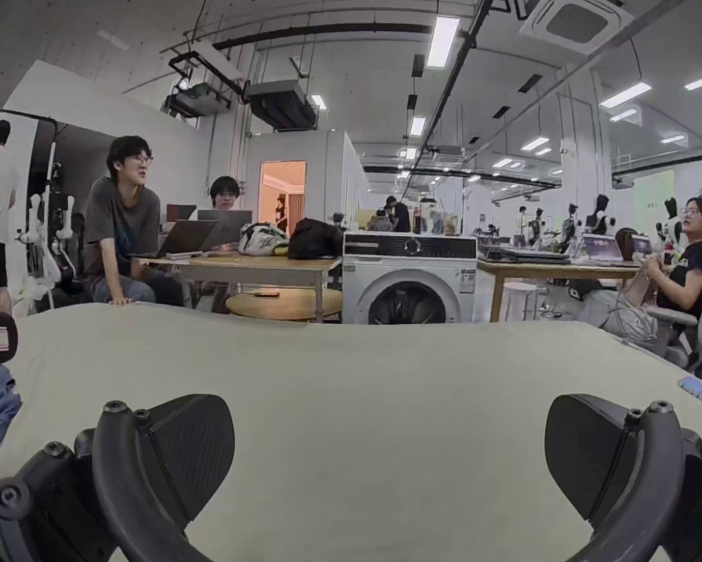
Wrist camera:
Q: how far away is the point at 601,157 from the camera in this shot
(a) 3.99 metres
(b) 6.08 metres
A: a
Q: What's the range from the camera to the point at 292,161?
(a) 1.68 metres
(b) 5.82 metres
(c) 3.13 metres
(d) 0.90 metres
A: b
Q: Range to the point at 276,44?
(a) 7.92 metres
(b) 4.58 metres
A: b
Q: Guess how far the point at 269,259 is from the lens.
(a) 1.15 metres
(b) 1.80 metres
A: a
